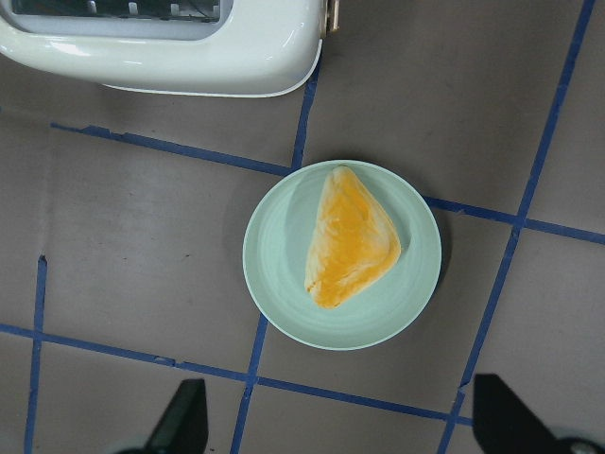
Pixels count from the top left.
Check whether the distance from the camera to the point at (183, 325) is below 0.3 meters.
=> No.
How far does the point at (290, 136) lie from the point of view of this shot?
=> 44.0 centimeters.
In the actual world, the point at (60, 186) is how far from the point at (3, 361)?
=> 22.4 centimeters.
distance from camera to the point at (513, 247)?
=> 46.1 centimeters.
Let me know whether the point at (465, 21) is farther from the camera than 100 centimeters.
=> No.
